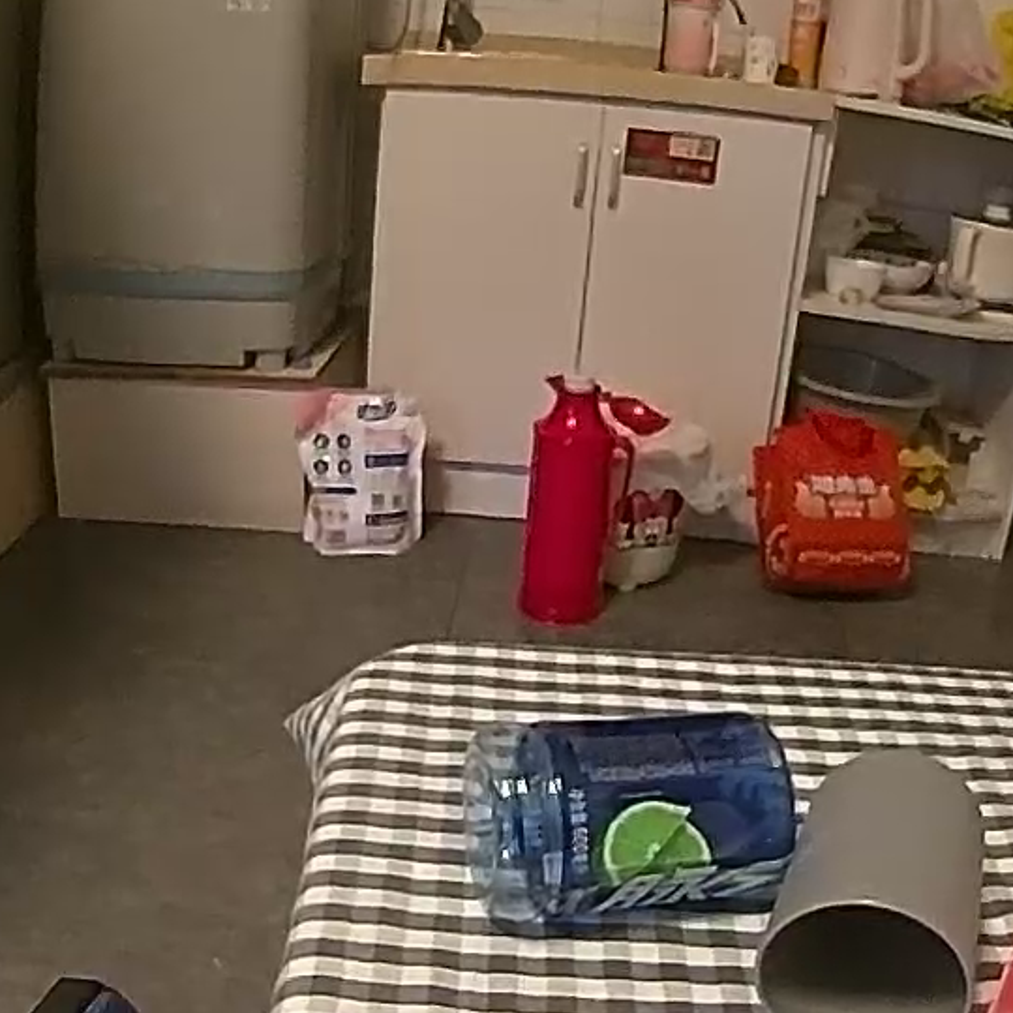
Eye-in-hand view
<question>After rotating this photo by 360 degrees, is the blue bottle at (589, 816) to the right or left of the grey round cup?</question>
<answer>Left</answer>
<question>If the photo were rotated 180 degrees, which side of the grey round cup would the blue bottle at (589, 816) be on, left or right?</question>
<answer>Right</answer>
